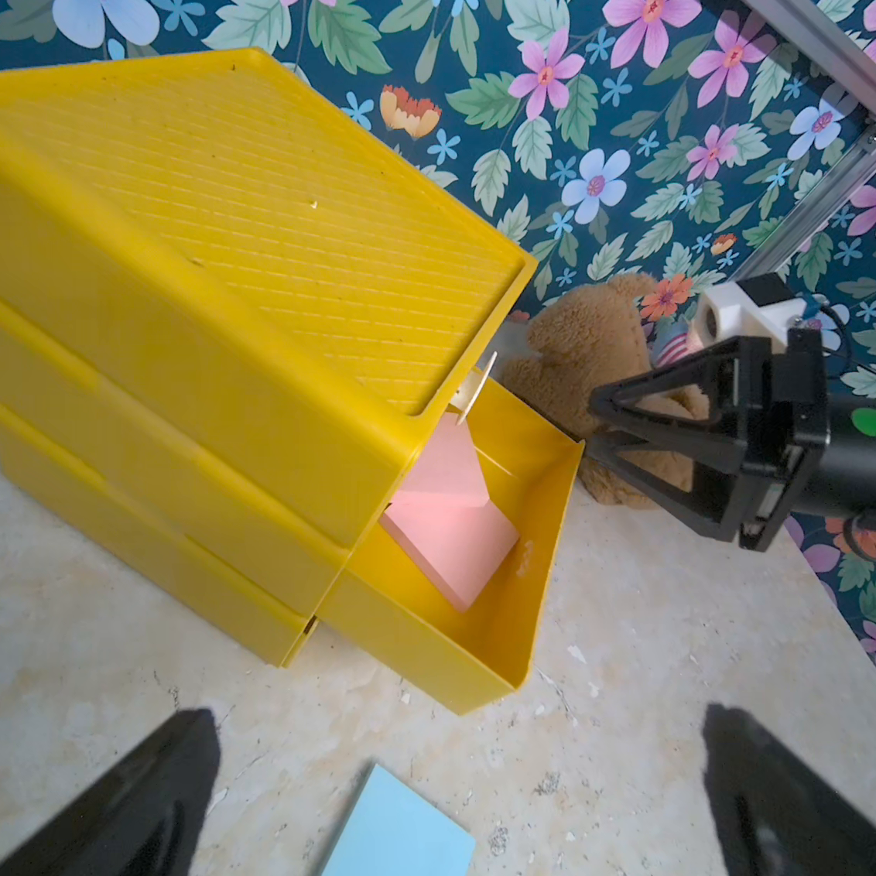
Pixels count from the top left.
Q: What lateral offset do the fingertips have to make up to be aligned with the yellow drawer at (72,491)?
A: Probably 218 mm left.
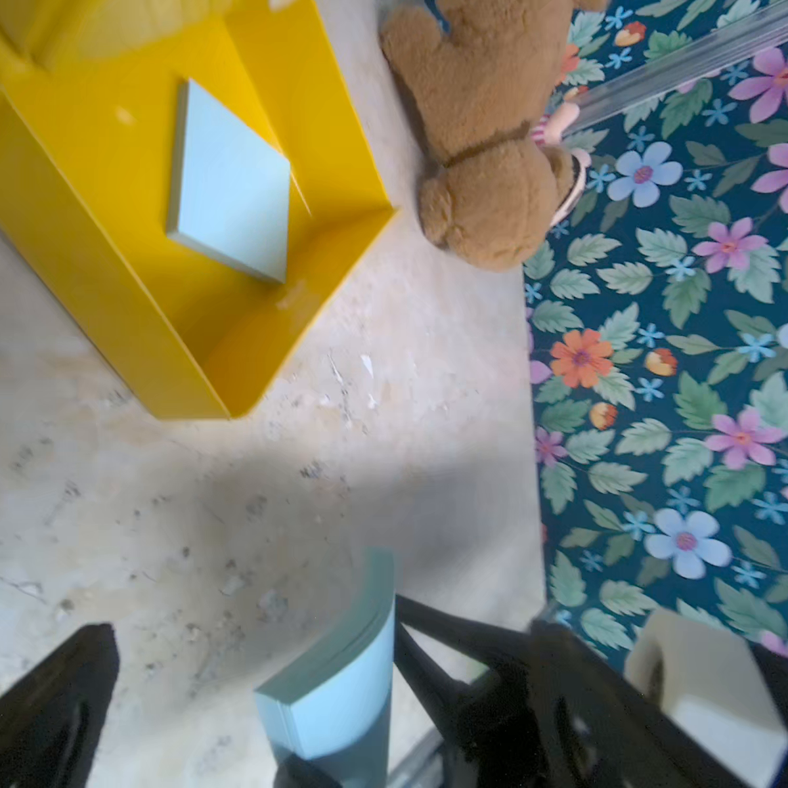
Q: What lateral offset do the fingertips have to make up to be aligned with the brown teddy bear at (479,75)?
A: Probably 129 mm right.
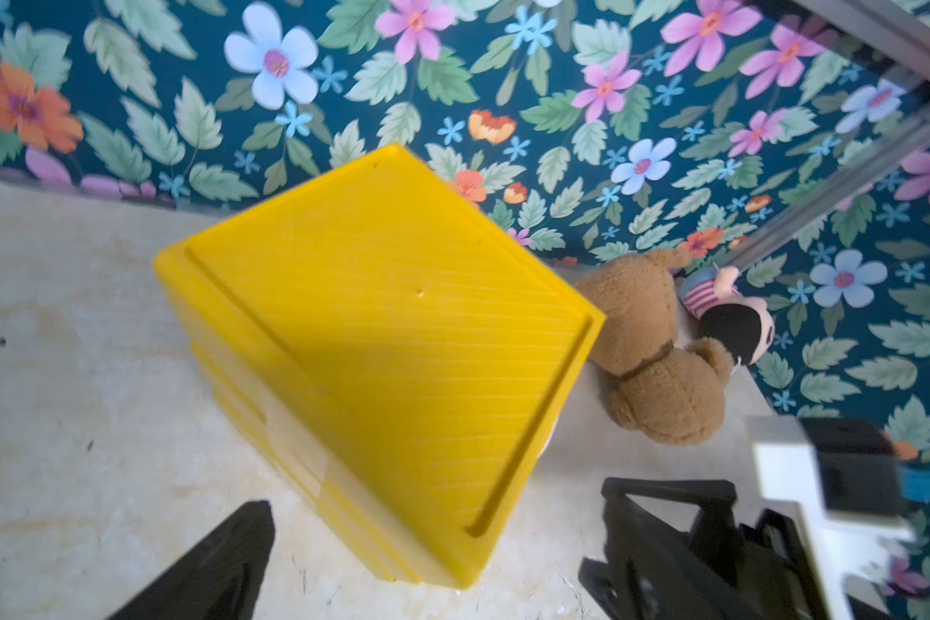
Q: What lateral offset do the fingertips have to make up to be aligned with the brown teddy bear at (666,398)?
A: Probably 271 mm right.
